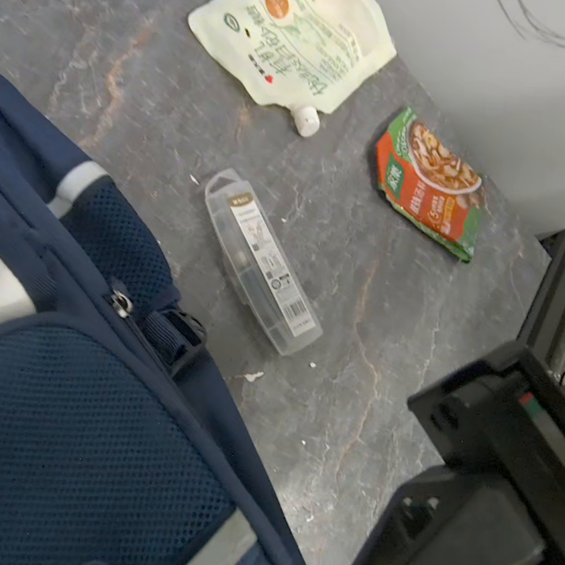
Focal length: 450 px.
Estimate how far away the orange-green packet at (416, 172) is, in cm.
45.7
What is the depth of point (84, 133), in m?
0.32
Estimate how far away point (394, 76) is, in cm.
50.2
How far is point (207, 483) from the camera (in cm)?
13.8
